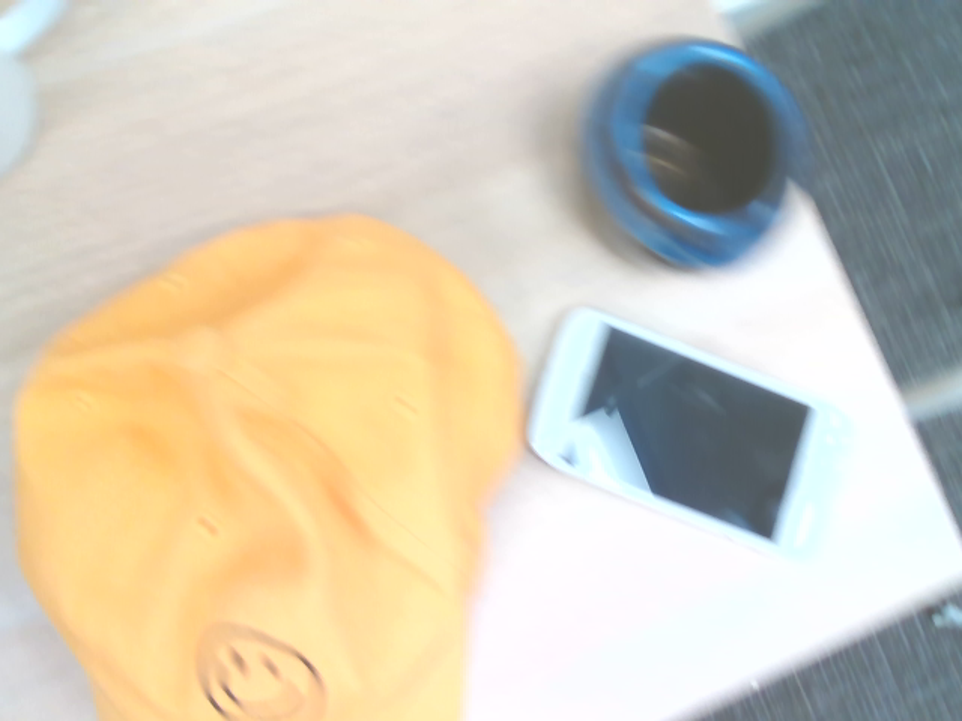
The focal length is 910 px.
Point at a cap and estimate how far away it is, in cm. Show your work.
Pixel: (265, 446)
Endpoints: (18, 468), (507, 468)
Size in pixels = 507 - 18 = 489 px
Physical size ≈ 17.3 cm
Distance from the camera = focal length * physical size / size in pixels = 910 * 17.3 / 489 = 32.2 cm
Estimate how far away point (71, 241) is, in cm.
37.5
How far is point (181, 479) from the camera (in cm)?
30.2
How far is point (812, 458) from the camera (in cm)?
38.8
